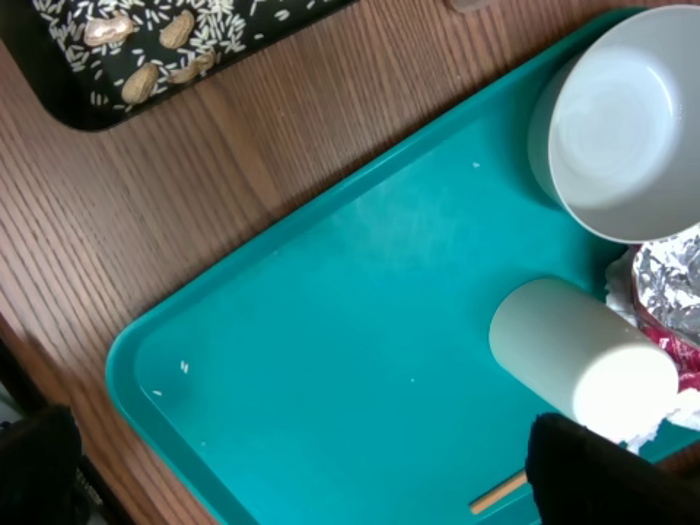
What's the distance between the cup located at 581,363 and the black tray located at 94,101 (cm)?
30.2 centimetres
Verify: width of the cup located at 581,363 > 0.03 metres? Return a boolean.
True
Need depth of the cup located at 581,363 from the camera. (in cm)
24.5 centimetres
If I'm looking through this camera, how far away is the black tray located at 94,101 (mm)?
268 millimetres
